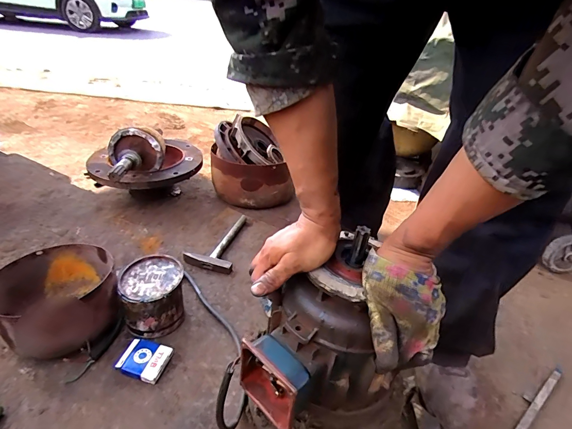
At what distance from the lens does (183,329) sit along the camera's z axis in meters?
0.690

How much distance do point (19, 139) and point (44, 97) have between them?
1.890 feet

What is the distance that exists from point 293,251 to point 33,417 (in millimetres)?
507

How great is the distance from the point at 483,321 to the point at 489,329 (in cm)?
2.4

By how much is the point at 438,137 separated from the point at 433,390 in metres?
0.891

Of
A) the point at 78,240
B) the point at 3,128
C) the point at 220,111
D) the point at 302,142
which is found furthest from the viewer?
the point at 220,111

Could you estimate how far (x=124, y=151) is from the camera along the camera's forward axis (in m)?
0.992

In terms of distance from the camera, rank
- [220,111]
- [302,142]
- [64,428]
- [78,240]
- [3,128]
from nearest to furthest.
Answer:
[302,142] < [64,428] < [78,240] < [3,128] < [220,111]

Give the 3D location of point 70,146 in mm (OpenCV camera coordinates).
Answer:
(-959, -304, 1482)

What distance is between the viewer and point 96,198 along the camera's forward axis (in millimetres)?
1104

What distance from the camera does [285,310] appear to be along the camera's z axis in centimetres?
43.7

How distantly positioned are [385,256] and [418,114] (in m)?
0.992

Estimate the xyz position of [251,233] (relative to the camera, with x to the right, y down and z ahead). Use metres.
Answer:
(-0.106, 0.060, 1.026)

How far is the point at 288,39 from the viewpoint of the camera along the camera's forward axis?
33.0 centimetres

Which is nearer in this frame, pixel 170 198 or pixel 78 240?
pixel 78 240

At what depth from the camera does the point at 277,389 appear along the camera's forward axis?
44.5 centimetres

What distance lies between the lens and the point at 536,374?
2.193ft

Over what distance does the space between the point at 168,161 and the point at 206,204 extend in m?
0.213

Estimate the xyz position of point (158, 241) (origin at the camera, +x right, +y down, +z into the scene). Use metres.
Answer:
(-0.362, 0.076, 0.949)

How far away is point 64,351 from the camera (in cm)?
57.1

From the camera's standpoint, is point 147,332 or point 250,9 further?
point 147,332

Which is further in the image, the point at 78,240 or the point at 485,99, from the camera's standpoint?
the point at 78,240

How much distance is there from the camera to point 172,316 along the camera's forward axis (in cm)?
66.6
